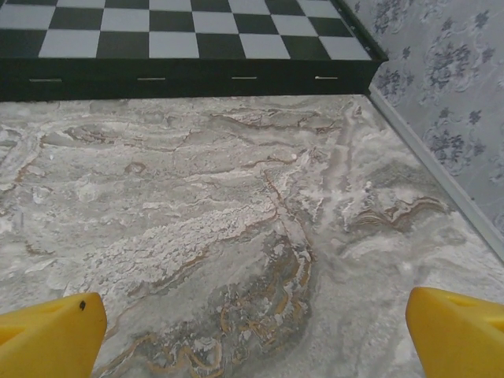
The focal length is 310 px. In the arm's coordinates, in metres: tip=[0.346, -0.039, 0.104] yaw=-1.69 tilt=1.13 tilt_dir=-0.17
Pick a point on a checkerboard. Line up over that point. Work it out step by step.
Checkerboard: pixel (181, 31)
Going straight down, the gripper lands at: (239, 360)
Offset right in the picture ≈ -0.058 m
Offset up in the picture ≈ 0.250 m
Picture right, in the arm's axes = (cos(yaw), sin(yaw)) = (cos(-1.69), sin(-1.69)) = (-0.119, -0.993)
Picture up, in the arm's axes = (-sin(yaw), cos(yaw)) = (0.993, -0.119)
Move = offset right × picture right + offset up × picture up = -0.058 × (-0.119, -0.993) + 0.250 × (0.993, -0.119) = (0.255, 0.028) m
Goal = tip + move = (0.346, -0.039) + (0.255, 0.028) = (0.601, -0.011) m
Length of the move = √(0.255² + 0.028²) = 0.257 m
Already lined up (within 0.02 m)? 0.257 ≥ 0.02, so no
